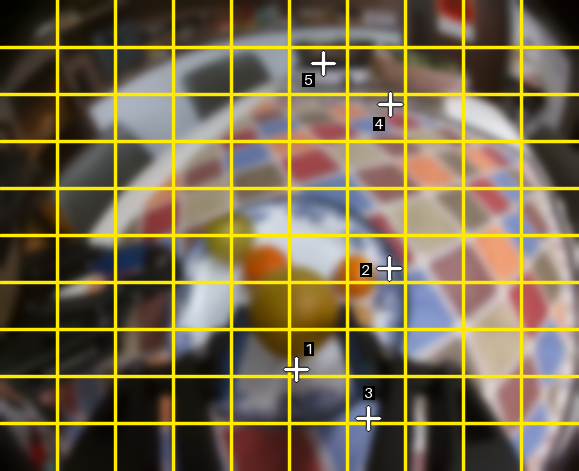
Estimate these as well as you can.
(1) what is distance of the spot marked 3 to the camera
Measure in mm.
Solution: Approximately 124 mm.
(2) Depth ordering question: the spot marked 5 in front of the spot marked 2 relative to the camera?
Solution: No.
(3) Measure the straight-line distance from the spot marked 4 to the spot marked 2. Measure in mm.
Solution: Approximately 446 mm.
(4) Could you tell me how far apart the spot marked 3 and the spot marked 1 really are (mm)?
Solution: Approximately 70 mm.
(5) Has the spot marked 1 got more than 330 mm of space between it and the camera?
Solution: No.
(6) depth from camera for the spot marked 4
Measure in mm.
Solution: Approximately 404 mm.
